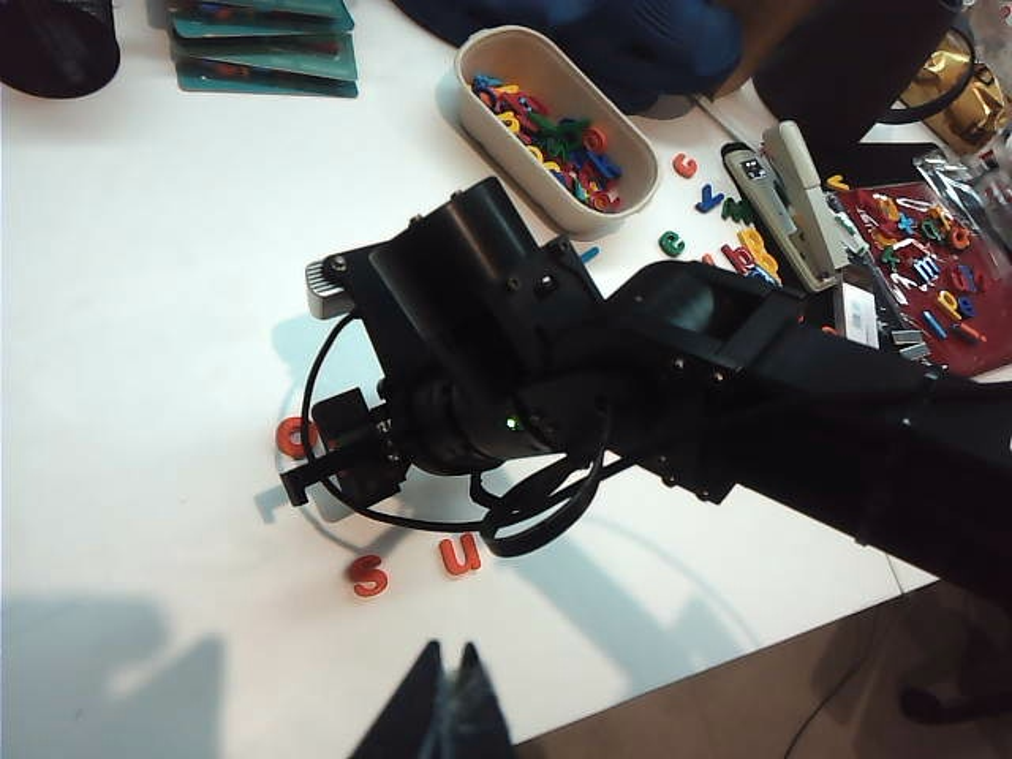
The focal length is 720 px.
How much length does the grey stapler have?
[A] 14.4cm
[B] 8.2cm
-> A
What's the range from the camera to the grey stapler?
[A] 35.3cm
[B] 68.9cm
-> B
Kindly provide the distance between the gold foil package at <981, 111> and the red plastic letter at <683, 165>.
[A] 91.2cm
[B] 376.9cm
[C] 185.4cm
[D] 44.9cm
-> D
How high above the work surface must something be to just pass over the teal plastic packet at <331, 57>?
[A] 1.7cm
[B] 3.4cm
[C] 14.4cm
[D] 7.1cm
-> A
